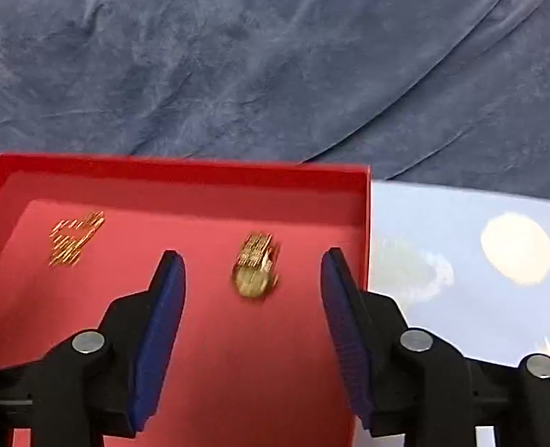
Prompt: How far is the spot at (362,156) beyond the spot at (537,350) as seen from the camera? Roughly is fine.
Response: 0.48 meters

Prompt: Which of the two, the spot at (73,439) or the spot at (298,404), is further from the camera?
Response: the spot at (298,404)

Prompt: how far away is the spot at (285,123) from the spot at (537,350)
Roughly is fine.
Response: 0.55 meters

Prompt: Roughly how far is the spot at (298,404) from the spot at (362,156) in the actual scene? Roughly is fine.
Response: 0.53 meters

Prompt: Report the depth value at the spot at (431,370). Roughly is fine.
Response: 0.07 meters

